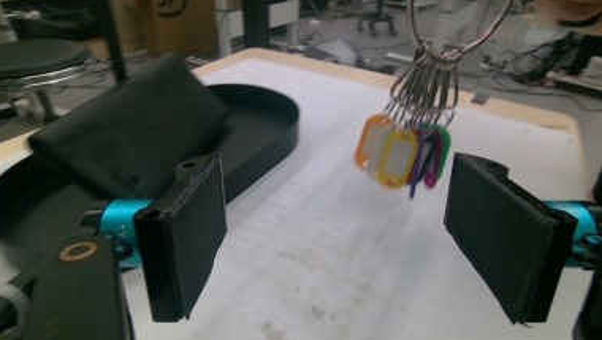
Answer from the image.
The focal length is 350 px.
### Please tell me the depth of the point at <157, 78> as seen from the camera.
I'd say 33.3 cm.

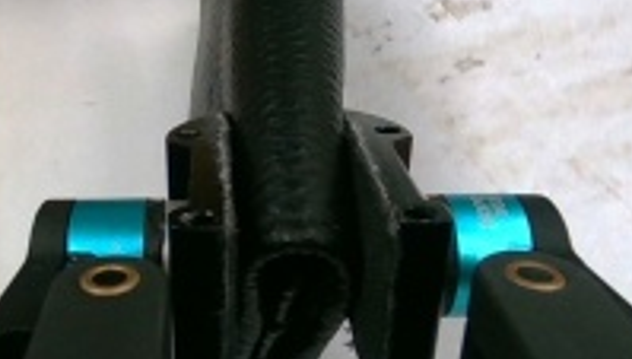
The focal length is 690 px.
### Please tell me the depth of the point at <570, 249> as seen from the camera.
I'd say 8.9 cm.

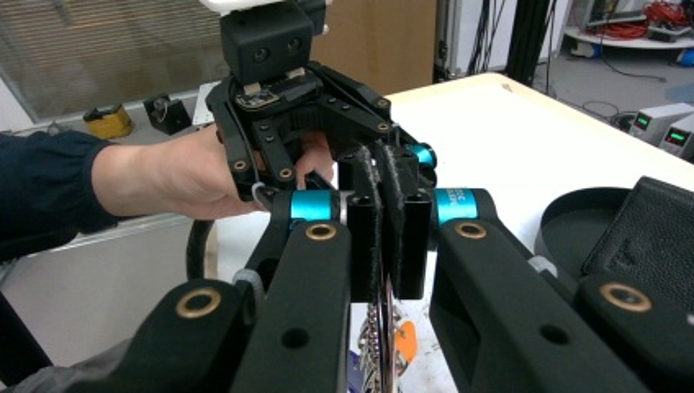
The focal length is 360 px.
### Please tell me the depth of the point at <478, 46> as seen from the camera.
I'd say 123.7 cm.

